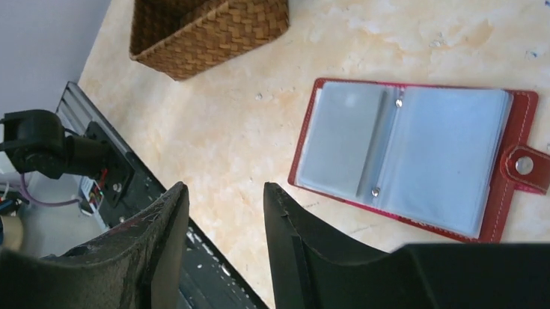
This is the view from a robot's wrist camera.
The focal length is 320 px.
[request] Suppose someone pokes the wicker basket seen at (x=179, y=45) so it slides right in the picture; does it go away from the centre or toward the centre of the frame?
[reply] Toward the centre.
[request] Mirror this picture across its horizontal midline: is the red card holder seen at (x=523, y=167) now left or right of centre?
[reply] Right.
